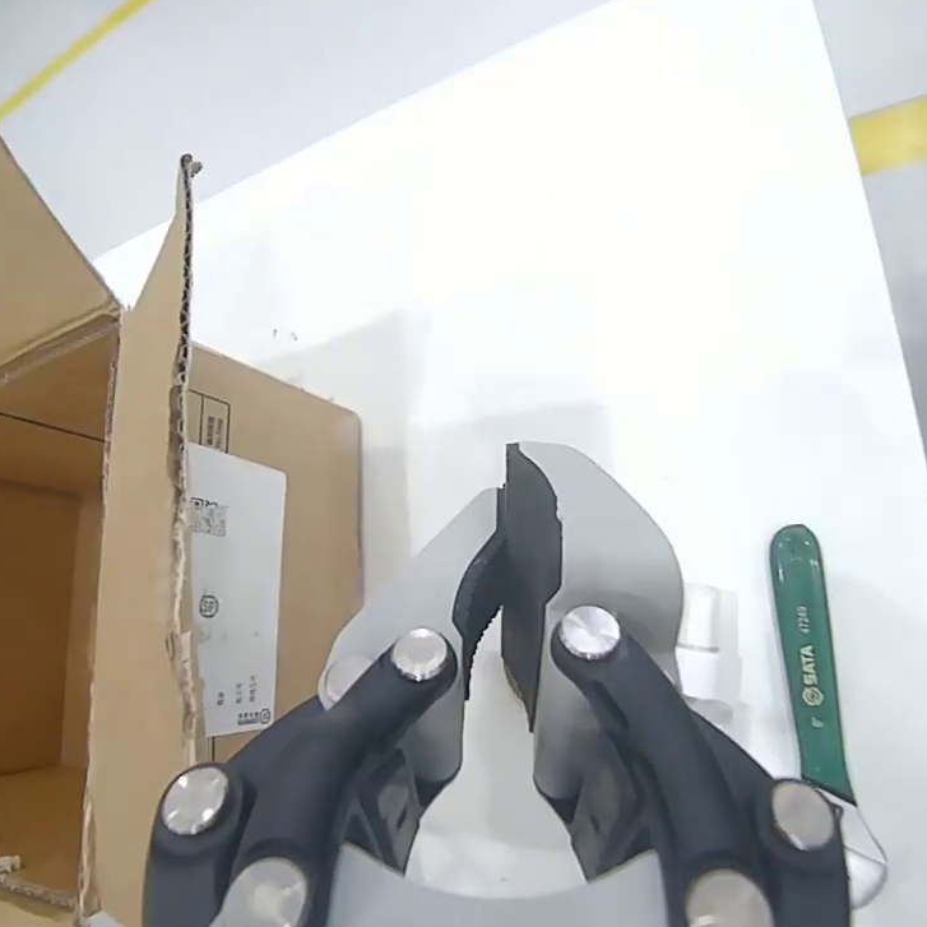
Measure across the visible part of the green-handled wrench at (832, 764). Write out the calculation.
Real span ≈ 15.2 cm
Opposite edges: (783, 528), (862, 904)
Span in pixels = √((862 − 783)² + (904 − 528)²) = 384 px
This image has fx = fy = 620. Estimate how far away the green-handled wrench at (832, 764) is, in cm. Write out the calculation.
Depth = focal length × real span / span in pixels = 620 × 15.2 / 384 = 24.5 cm
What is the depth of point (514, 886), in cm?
30.5
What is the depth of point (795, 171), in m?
0.30
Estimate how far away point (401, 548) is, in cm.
36.9
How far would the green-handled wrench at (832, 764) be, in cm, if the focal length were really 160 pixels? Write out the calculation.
Depth = focal length × real span / span in pixels = 160 × 15.2 / 384 = 6.3 cm
